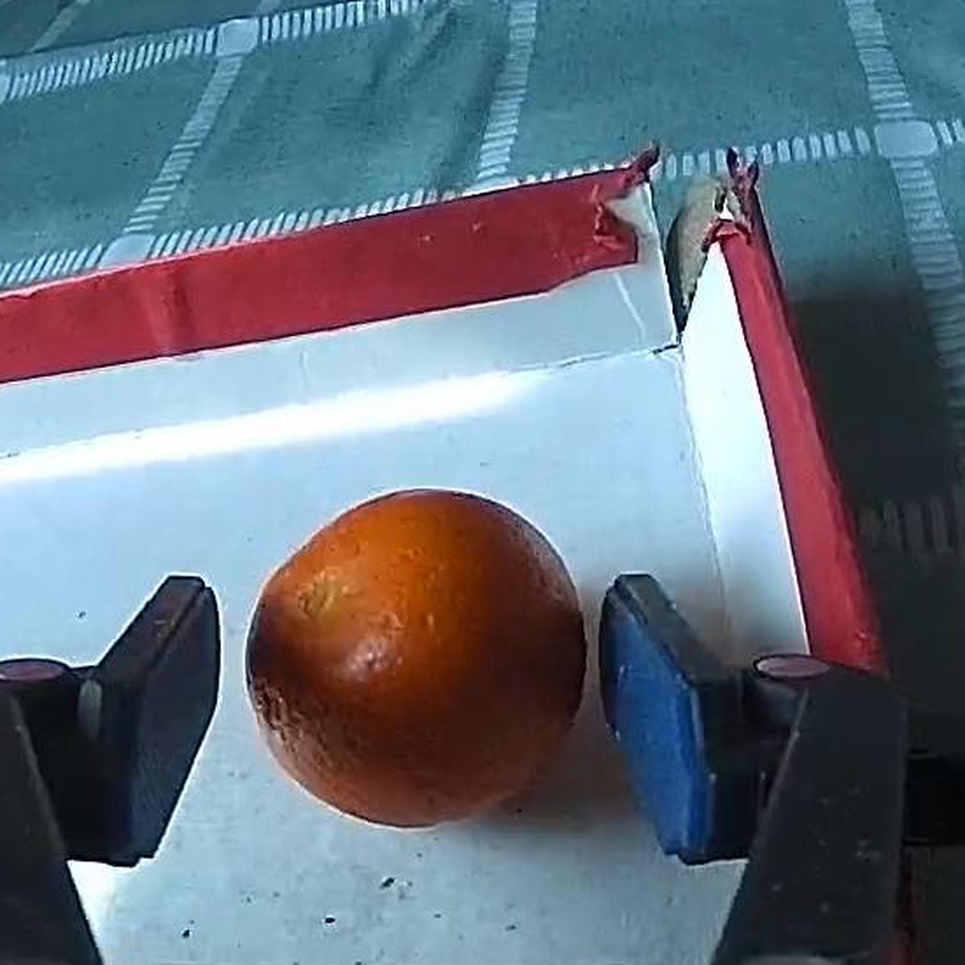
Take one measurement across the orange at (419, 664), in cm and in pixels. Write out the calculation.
Real span ≈ 3.6 cm
Edge pixels: (366, 503), (469, 813)
Apparent span = sqrt((469 - 366)^2 + (813 - 503)^2) = 327 px
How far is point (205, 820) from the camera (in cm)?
17.3
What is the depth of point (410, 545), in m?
0.133
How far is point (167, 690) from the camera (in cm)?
11.0
